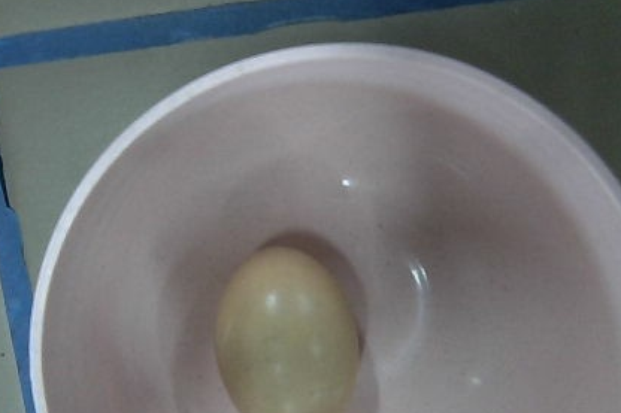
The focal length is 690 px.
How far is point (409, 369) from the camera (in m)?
0.22
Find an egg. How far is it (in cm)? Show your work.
Location: (287, 336)
Opposite edges: (215, 345), (359, 345)
Span in pixels = 359 − 215 = 144 px
Actual span ≈ 4.1 cm
Depth = focal length × actual span / span in pixels = 690 × 4.1 / 144 = 19.6 cm
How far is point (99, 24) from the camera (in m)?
0.22
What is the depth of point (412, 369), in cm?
22.3
